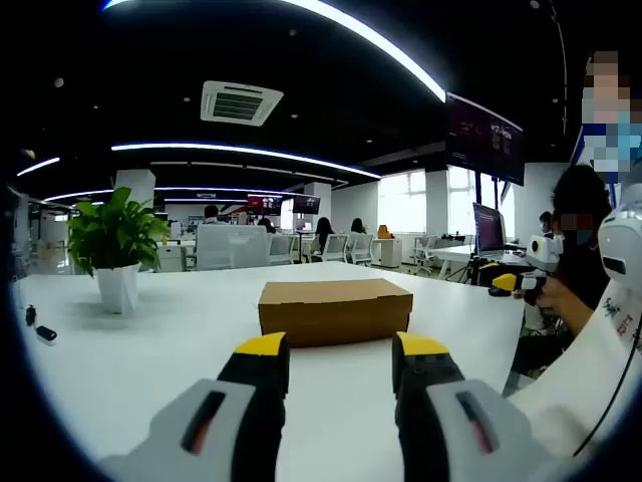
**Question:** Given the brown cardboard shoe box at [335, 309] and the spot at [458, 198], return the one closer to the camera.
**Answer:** The brown cardboard shoe box at [335, 309] is closest.

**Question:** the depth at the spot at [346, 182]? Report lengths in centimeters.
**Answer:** Close to 558.2 centimeters.

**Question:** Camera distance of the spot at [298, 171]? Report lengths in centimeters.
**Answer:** It's roughly 517.3 centimeters from the lens.

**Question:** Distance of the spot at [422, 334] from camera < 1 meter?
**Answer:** yep

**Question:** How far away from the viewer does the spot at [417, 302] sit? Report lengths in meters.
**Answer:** I'd estimate 0.604 meters.

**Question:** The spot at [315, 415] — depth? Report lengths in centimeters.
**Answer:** I'd estimate 19.4 centimeters.

